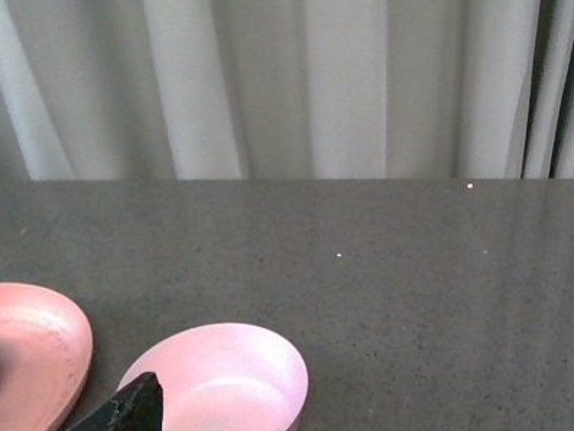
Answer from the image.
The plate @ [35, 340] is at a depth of 48.5 centimetres.
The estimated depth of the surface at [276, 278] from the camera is 54.7 centimetres.
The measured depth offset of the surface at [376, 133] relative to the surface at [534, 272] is 16.7 centimetres.
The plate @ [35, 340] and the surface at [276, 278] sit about 20.8 centimetres from each other.
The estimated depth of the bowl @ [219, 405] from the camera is 40.3 centimetres.
